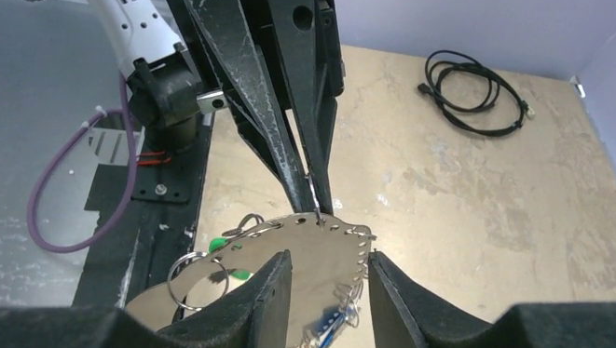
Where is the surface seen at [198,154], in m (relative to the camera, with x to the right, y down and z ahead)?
(-0.148, -0.026, 0.559)

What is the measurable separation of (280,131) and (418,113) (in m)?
0.566

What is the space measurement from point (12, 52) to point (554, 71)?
981 millimetres

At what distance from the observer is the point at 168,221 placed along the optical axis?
50.7 cm

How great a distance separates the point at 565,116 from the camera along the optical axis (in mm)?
752

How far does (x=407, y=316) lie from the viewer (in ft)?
0.259

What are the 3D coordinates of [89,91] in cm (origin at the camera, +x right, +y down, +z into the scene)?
(-30.6, -11.6, 58.7)

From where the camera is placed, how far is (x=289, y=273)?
129 millimetres

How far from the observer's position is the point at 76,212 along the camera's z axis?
19.35 inches

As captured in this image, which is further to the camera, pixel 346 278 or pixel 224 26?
pixel 346 278

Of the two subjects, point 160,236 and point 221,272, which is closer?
point 221,272

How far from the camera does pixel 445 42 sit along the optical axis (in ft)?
2.512

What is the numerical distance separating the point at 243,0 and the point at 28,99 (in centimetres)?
53.1

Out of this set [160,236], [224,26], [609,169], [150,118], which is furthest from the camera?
[609,169]

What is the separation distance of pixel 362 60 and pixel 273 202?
341mm

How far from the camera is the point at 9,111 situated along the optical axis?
55.0cm

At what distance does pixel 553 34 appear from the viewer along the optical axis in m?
0.751
